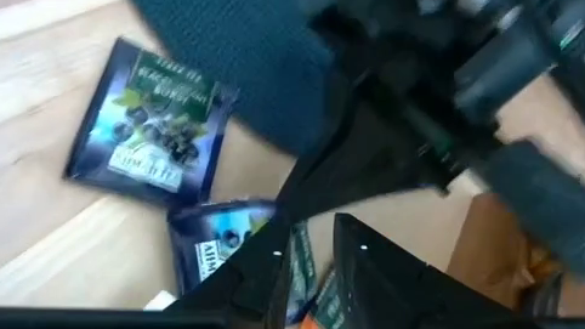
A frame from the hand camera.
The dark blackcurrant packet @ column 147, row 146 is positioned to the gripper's left.
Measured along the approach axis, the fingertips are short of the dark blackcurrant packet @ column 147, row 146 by 78 millimeters.
